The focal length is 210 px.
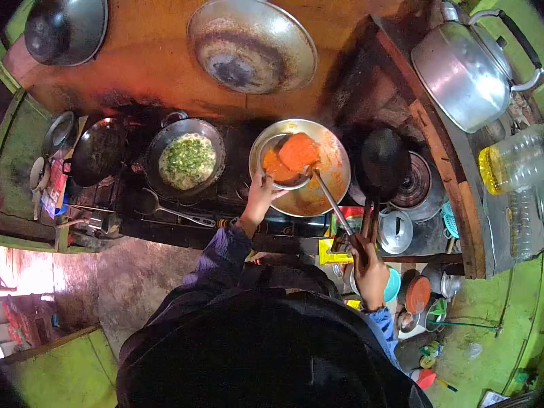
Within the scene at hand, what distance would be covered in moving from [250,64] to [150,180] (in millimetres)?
555

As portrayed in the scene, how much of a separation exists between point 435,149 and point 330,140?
448 millimetres

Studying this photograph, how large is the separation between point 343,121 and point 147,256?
5.064 feet

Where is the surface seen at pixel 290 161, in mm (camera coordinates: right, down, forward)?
(49, -114, 557)

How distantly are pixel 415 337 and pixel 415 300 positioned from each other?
536 mm

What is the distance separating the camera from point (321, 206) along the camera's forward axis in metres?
0.70

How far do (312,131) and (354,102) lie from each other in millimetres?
197

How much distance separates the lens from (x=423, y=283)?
1.27 m

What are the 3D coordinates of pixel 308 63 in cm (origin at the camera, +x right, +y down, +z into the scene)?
(8.0, -31.8, 39.1)

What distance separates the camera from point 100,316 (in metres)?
1.18

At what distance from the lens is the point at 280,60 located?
36.7 cm

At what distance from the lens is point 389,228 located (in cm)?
81.1

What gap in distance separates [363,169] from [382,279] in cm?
47.9

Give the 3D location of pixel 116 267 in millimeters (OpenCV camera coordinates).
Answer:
(-1235, 506, 1265)

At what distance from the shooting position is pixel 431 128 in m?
0.29

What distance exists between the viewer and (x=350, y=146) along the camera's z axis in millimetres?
731

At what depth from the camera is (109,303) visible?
1.19m

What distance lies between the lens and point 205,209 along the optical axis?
28.71 inches
